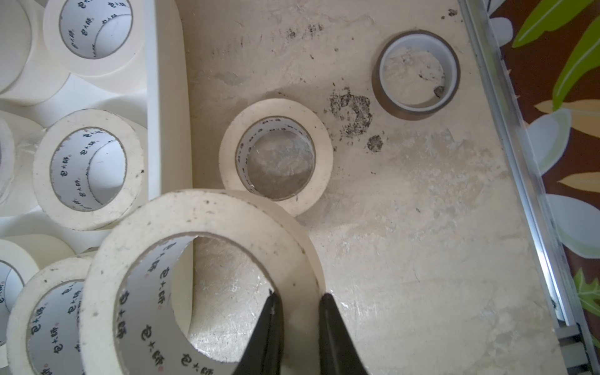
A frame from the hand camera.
1. If a robot mixed up left and right and fetched what it thought was the right one of the art tape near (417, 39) and the cream-beige masking tape roll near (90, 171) in this image, which would it bring, the cream-beige masking tape roll or the art tape?
the cream-beige masking tape roll
2. Does a tool sliding straight from the cream-beige masking tape roll to the art tape move toward the image's right edge?
yes
3. In a top-to-bottom list of what's in the photo, would the art tape be placed after the cream-beige masking tape roll?
no
